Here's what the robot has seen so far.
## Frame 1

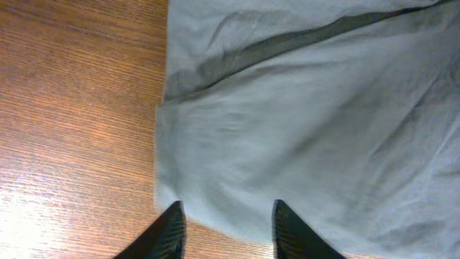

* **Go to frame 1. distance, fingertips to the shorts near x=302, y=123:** 14.5 centimeters
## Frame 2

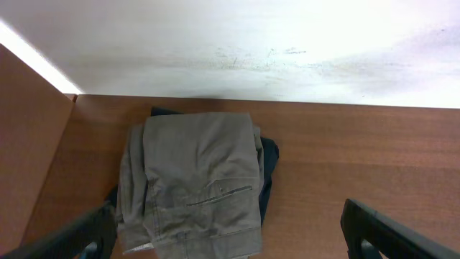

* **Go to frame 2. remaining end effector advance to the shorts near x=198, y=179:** 26.6 centimeters
